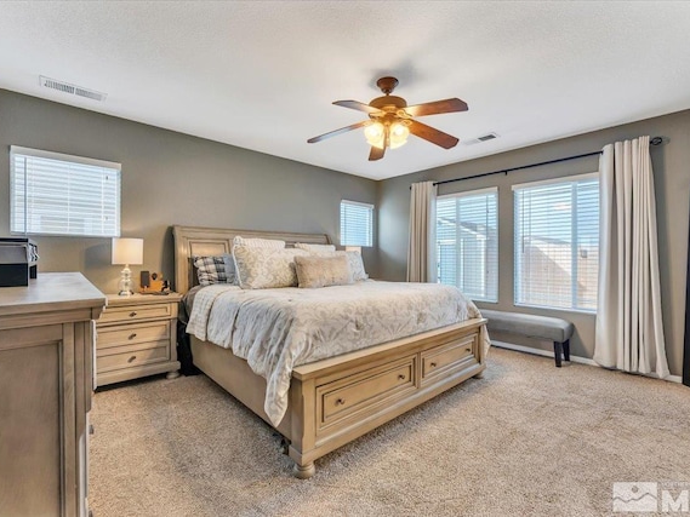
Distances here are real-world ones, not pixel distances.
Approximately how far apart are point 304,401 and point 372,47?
2228 mm

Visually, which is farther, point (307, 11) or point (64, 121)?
point (64, 121)

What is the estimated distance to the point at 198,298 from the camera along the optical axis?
3.21m

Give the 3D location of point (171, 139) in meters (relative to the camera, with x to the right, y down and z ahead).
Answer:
(-1.91, -1.31, 3.77)

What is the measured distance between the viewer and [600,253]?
354 cm

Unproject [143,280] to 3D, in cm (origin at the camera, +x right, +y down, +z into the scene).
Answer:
(-207, 23, 352)

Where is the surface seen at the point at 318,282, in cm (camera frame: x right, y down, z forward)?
(-25, 23, 321)

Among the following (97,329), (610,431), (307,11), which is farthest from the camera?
(97,329)

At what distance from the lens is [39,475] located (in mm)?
911

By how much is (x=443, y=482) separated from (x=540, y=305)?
3069 mm

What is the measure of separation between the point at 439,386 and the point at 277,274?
175 centimetres

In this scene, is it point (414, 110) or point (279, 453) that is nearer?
point (279, 453)

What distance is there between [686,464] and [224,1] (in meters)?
3.66

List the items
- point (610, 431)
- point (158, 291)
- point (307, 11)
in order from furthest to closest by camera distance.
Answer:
point (158, 291) > point (610, 431) > point (307, 11)

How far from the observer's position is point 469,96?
9.45 feet

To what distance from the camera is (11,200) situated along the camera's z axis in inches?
116

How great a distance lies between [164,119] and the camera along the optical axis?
347cm

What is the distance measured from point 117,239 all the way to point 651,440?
174 inches

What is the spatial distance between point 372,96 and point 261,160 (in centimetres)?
211

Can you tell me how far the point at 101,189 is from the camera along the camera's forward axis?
11.1 feet

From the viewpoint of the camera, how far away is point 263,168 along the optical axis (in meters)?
4.54

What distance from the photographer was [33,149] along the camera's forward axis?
3.02 metres
